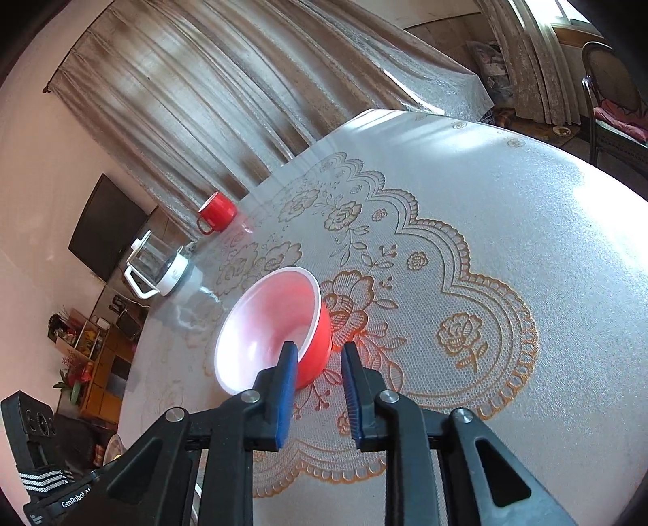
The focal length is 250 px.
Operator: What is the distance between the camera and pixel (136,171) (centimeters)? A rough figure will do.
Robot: approx. 136 cm
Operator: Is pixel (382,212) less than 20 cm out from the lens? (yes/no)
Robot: no
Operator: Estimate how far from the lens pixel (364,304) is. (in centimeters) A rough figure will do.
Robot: approx. 21 cm
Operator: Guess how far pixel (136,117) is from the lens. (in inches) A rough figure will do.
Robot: approx. 44 in
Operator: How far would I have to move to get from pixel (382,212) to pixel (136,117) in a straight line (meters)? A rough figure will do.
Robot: approx. 1.95 m
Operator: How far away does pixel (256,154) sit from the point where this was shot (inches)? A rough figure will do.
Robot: approx. 59 in
